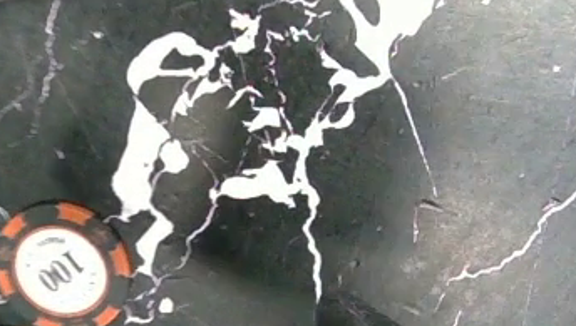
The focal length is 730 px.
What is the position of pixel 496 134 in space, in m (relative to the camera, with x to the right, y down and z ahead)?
(0.047, -0.006, 0.181)

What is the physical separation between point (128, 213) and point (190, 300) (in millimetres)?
30

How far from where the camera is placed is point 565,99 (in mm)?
178

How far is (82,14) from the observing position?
0.581 feet

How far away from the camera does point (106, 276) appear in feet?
0.64

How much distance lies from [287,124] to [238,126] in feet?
0.04

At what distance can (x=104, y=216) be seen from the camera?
0.631 feet

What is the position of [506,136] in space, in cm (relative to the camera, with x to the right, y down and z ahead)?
(5.0, -0.6, 18.1)

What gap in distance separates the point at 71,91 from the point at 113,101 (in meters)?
0.01

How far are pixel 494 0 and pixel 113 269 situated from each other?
4.51 inches

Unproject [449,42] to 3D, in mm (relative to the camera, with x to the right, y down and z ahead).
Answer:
(35, -27, 175)

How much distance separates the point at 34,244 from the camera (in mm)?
193

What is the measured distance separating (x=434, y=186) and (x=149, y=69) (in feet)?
0.25

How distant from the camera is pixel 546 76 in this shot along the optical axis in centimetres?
17.6

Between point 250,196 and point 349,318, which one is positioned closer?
point 349,318

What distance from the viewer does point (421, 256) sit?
190 mm

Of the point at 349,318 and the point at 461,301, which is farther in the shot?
the point at 461,301

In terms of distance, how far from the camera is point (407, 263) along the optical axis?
0.19 metres

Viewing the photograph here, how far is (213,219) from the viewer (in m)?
0.19

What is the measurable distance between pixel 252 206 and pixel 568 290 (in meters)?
0.08

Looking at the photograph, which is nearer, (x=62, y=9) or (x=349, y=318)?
(x=349, y=318)
